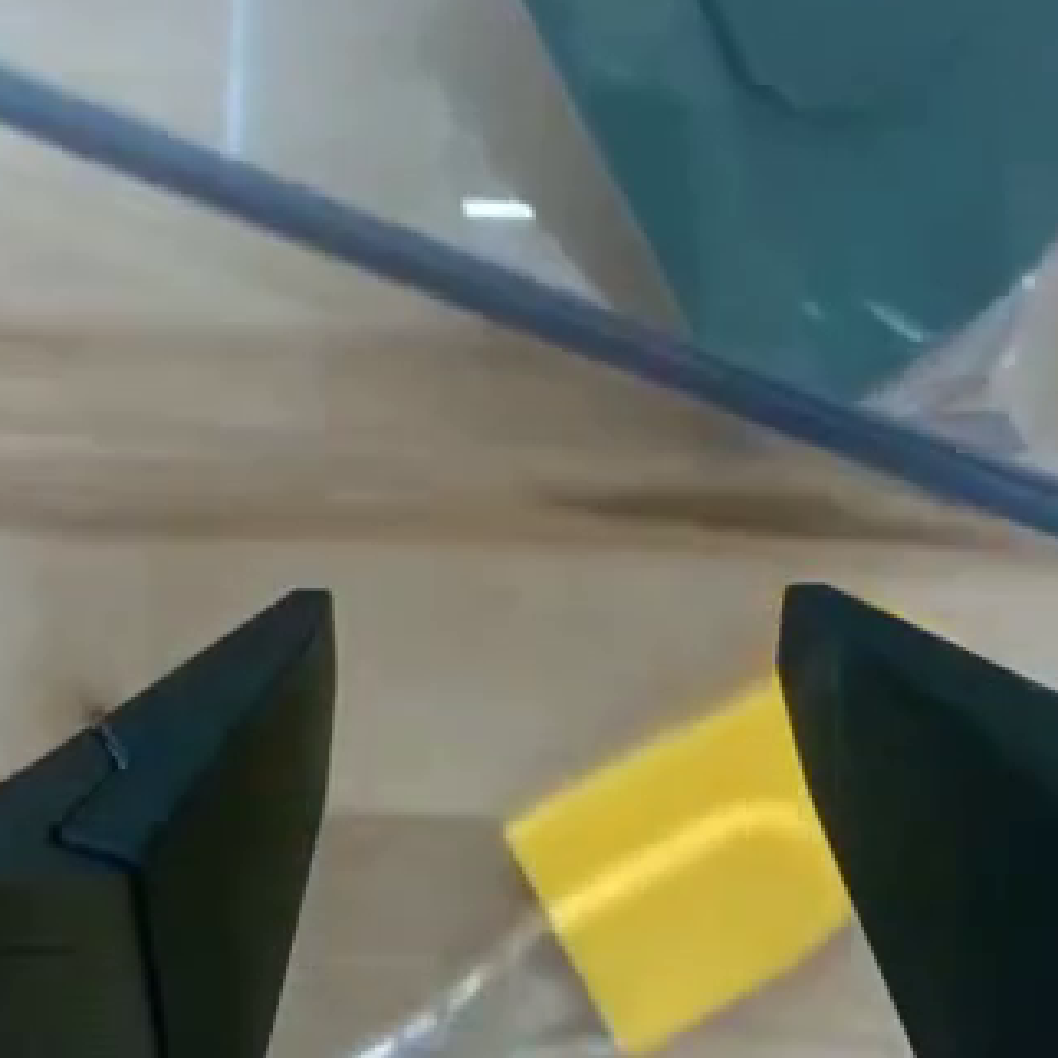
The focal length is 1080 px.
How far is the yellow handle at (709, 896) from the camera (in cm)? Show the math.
Real span ~ 3.4 cm
Opposite edges: (632, 751), (757, 986)
Span in the image = sqrt((757 - 632)**2 + (986 - 751)**2) = 266 px
Distance = focal length * real span / span in the image = 1080 * 3.4 / 266 = 13.8 cm
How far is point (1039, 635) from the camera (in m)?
0.138
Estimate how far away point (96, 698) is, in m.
0.131
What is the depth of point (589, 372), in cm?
13.4
